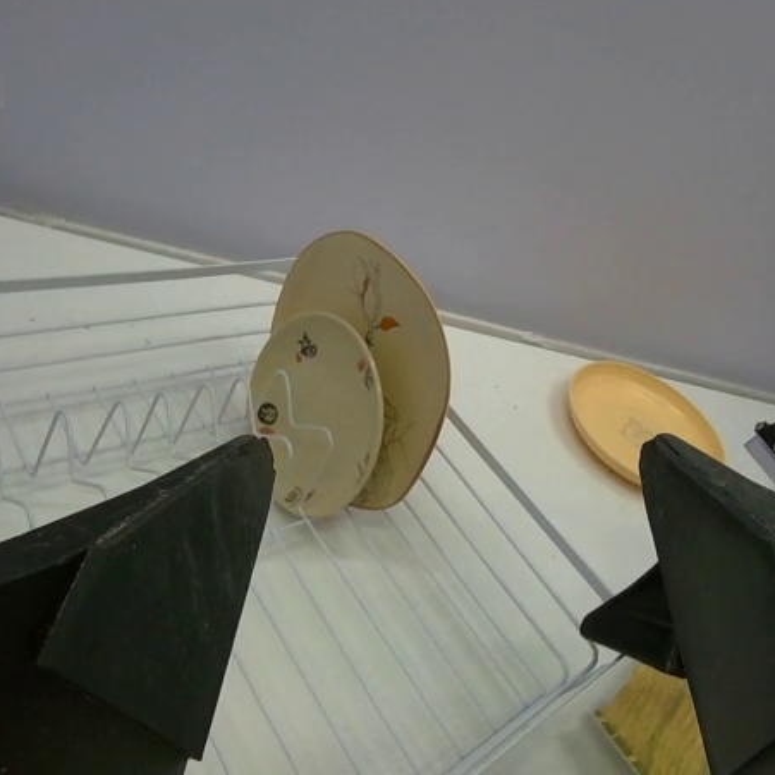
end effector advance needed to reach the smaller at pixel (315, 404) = 22 centimeters
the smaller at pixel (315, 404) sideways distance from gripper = Left: 12 centimeters
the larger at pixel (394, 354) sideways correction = Left: 6 centimeters
